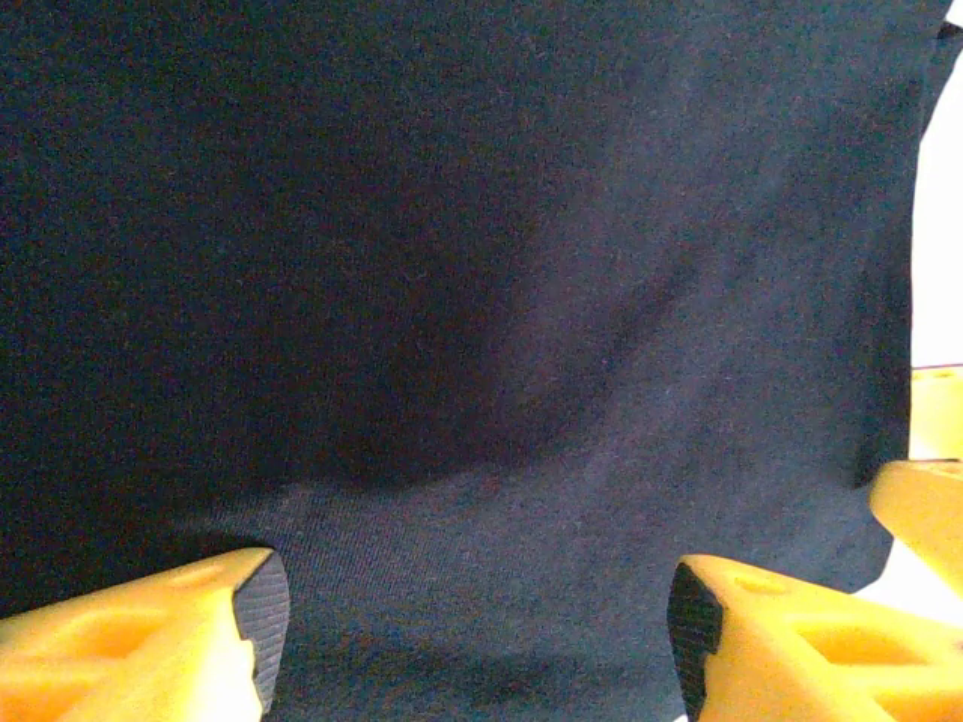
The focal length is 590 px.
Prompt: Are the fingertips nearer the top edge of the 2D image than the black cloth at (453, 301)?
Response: no

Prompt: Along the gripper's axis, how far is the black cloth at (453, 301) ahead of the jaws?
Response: 2.9 centimetres

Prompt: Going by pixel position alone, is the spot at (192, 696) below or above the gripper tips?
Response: below

